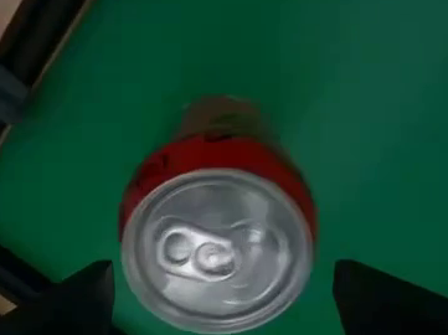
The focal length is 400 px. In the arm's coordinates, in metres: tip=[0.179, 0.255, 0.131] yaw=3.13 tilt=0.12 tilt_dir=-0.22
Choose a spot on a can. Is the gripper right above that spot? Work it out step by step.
Can: pixel (219, 221)
Where the gripper would land: (222, 266)
Offset right in the picture ~ -0.001 m
Offset up in the picture ~ 0.014 m
Picture right, in the arm's axes = (cos(yaw), sin(yaw)) = (cos(3.13), sin(3.13)) = (-1.000, 0.012)
Picture up, in the arm's axes = (-sin(yaw), cos(yaw)) = (-0.012, -1.000)
Move = offset right * picture right + offset up * picture up = -0.001 * (-1.000, 0.012) + 0.014 * (-0.012, -1.000) = (0.001, -0.014) m
Target = tip + move = (0.179, 0.255) + (0.001, -0.014) = (0.180, 0.241) m
Distance to move = sqrt(0.001**2 + (-0.014)**2) = 0.014 m
Lined up (within 0.02 m)? 0.014 < 0.02, so yes
